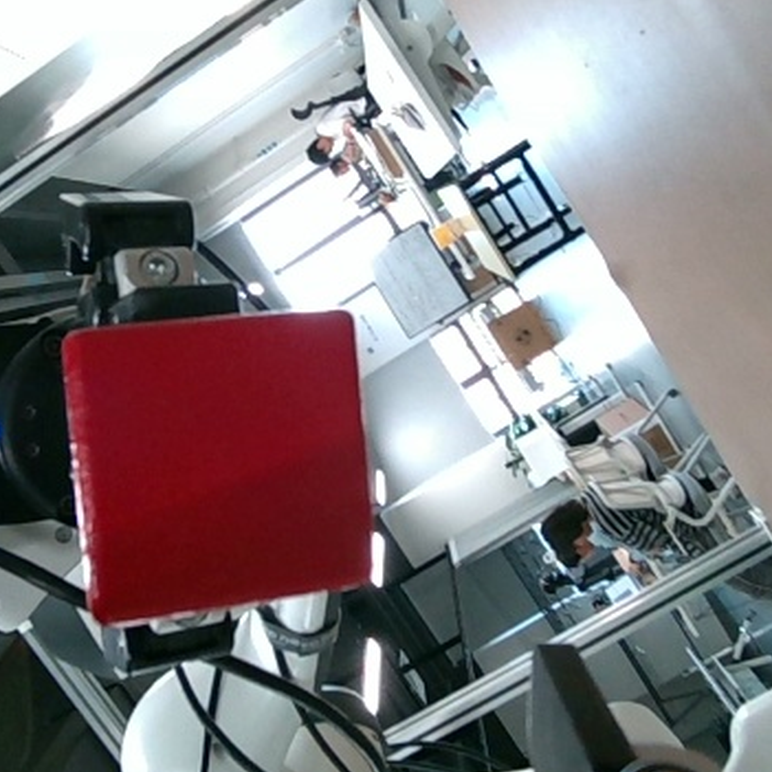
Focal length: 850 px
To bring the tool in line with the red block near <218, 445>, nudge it left.
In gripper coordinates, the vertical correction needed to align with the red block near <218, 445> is 1.4 inches up.
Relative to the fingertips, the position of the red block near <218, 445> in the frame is higher.
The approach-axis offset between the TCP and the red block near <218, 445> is 1.3 inches.
